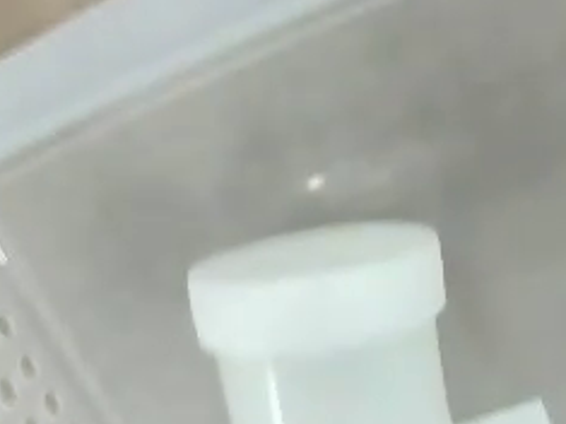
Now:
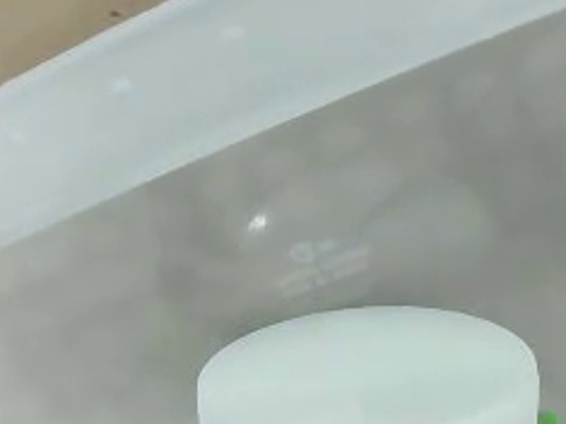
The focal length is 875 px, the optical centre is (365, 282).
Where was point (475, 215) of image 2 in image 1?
[477, 152]
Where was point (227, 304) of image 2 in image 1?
[283, 220]
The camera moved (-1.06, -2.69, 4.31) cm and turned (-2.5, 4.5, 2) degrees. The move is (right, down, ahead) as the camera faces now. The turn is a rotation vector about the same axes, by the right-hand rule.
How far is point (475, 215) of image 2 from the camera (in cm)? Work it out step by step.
Same point in image 1: (477, 152)
Lens distortion: small
Corrected for the turn = (477, 152) rotated by (2.5, -4.5, -2) degrees = (403, 111)
Parallax in y = 111 - 215 = -104 px
Pixels from centre = 111 - 282 = -171 px
Depth = (focal length * move down - pixels from centre * move ahead) / parallax = (875 * (-2.69) - (-171) * 4.31) / (-104) = (-2353.75 - (-737.01)) / (-104) = -1616.74 / (-104) = 15.5 cm
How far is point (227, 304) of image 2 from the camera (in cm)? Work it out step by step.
Same point in image 1: (283, 220)
Lens distortion: small
Corrected for the turn = (283, 220) rotated by (2.5, -4.5, -2) degrees = (210, 185)
Parallax in y = 185 - 304 = -119 px
Pixels from centre = 185 - 282 = -97 px
Depth = (focal length * move down - pixels from centre * move ahead) / parallax = (875 * (-2.69) - (-97) * 4.31) / (-119) = (-2353.75 - (-418.07)) / (-119) = -1935.68 / (-119) = 16.3 cm
